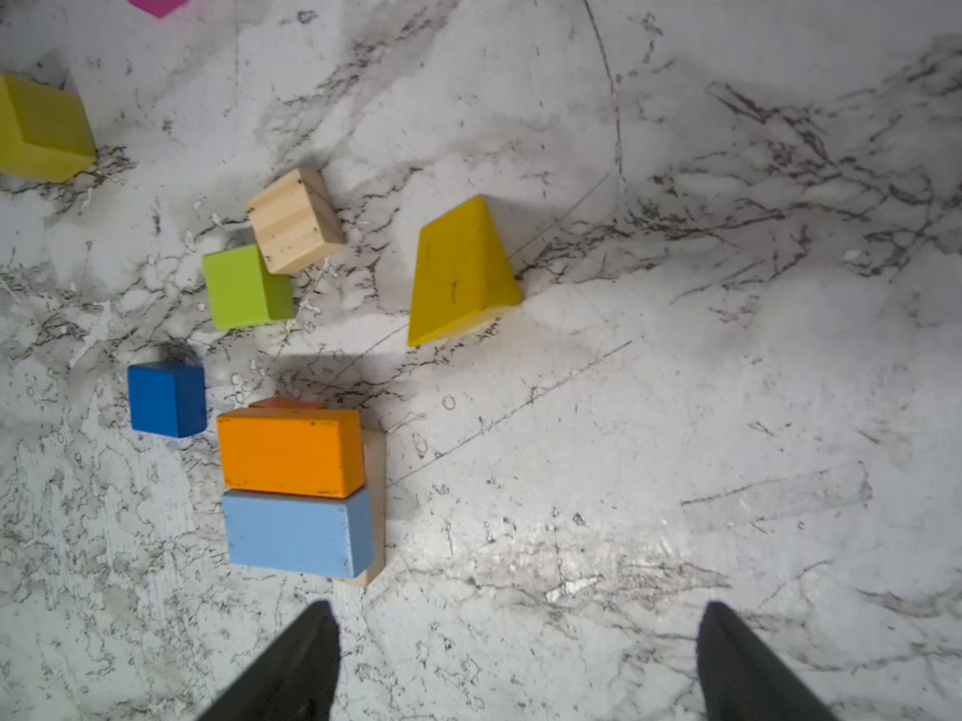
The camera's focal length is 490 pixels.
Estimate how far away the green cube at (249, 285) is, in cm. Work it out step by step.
Physical size ≈ 3.4 cm
Edge pixels: (208, 294), (290, 278)
Size in the image = √((290 - 208)² + (294 - 278)²) = 84 px
Depth = focal length · physical size / size in the image = 490 · 3.4 / 84 = 19.8 cm
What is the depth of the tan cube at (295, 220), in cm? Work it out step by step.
Physical size ≈ 3.3 cm
Edge pixels: (256, 236), (332, 206)
Size in the image = √((332 - 256)² + (236 - 206)²) = 82 px
Depth = focal length · physical size / size in the image = 490 · 3.3 / 82 = 19.7 cm
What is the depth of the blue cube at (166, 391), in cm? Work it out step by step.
Physical size ≈ 3.2 cm
Edge pixels: (165, 362), (169, 436)
Size in the image = √((169 - 165)² + (436 - 362)²) = 74 px
Depth = focal length · physical size / size in the image = 490 · 3.2 / 74 = 21.2 cm
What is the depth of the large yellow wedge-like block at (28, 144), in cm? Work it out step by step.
Physical size ≈ 4.0 cm
Edge pixels: (22, 176), (40, 85)
Size in the image = √((40 - 22)² + (176 - 85)²) = 93 px
Depth = focal length · physical size / size in the image = 490 · 4.0 / 93 = 21.1 cm
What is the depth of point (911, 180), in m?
0.141
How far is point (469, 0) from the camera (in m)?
0.173
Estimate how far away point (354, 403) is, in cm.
20.9
